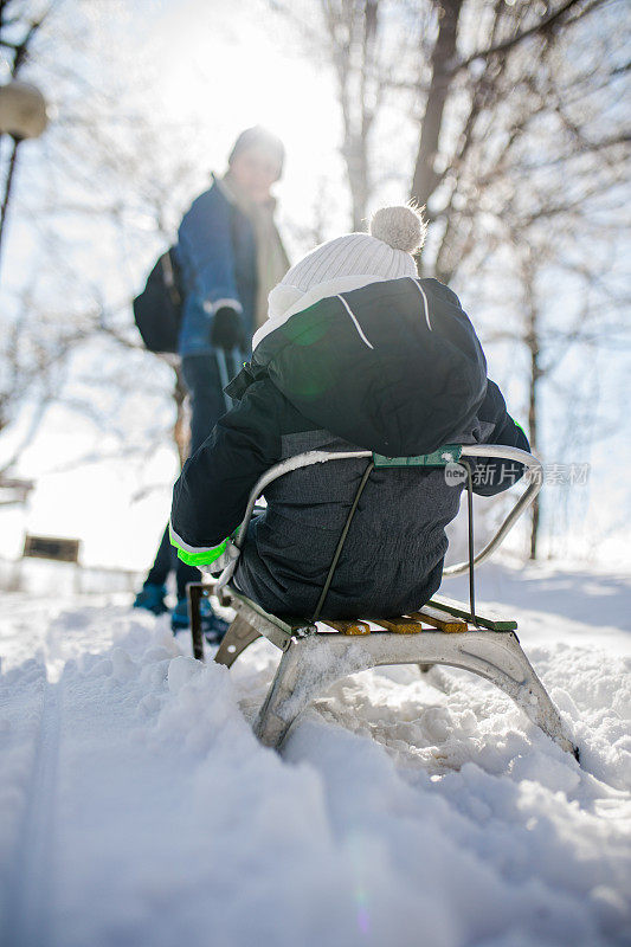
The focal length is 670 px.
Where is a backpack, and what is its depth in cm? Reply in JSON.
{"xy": [160, 305], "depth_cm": 222.6}
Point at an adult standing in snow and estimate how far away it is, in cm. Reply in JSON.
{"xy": [223, 310], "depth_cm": 200.0}
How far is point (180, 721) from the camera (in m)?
1.02
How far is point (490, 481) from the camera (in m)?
1.27
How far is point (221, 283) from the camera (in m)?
2.03
